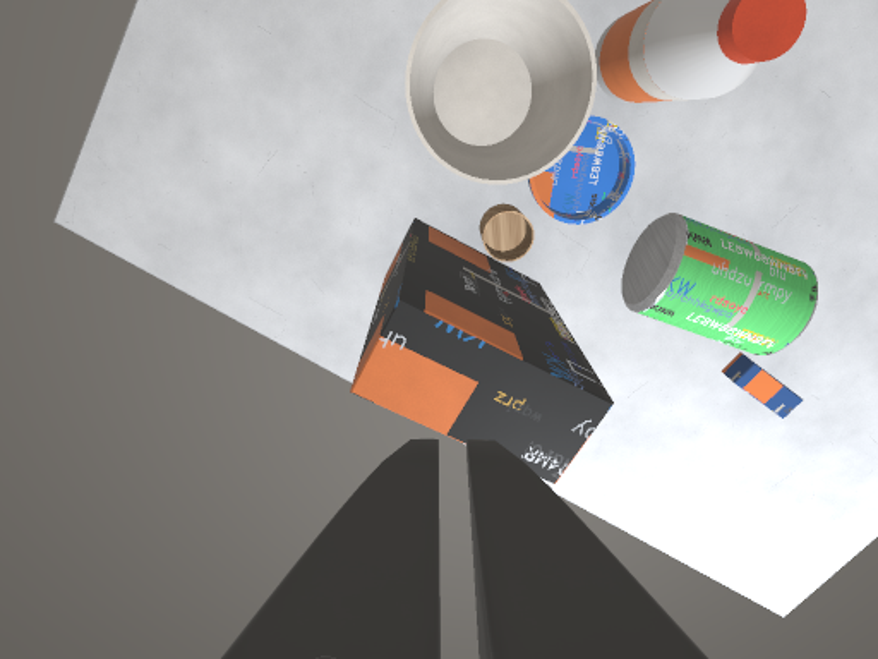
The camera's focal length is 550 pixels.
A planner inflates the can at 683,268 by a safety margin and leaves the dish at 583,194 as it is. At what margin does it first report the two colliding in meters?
About 0.03m
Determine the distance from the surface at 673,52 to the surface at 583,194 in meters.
About 0.14m
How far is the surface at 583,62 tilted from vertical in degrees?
About 3°
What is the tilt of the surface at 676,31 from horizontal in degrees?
About 65°
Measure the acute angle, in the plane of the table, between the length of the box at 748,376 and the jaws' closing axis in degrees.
About 34°
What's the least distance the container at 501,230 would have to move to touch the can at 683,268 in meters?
About 0.08m
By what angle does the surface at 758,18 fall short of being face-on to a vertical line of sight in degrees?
About 0°
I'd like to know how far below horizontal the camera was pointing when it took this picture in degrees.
About 68°
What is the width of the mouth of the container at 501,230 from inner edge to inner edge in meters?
About 0.03m
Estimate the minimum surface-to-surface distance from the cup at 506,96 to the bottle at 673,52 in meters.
About 0.03m
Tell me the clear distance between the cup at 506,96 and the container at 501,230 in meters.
About 0.03m
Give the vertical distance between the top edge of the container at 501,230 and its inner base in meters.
About 0.03m
